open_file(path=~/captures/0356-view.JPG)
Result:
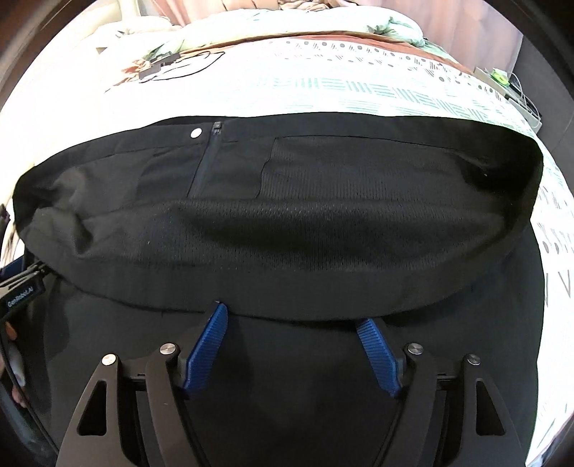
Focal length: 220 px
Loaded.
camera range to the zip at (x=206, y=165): 17 cm.
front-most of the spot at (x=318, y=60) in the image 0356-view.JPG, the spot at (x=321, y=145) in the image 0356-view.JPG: The spot at (x=321, y=145) in the image 0356-view.JPG.
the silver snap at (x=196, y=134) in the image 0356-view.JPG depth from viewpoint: 19 cm.
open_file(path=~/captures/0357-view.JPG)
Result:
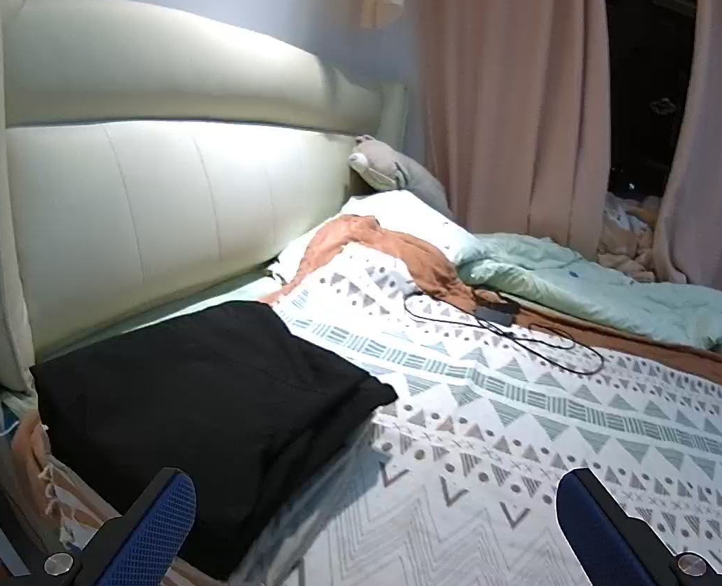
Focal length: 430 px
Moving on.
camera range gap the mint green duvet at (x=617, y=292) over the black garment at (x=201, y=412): 95 cm.
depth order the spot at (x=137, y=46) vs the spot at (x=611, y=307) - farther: The spot at (x=611, y=307).
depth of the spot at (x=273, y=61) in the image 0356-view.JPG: 34 cm.
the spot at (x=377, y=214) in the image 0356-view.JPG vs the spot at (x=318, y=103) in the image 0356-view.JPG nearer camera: The spot at (x=377, y=214) in the image 0356-view.JPG.
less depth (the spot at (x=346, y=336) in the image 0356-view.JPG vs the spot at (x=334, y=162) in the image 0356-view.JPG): The spot at (x=346, y=336) in the image 0356-view.JPG.
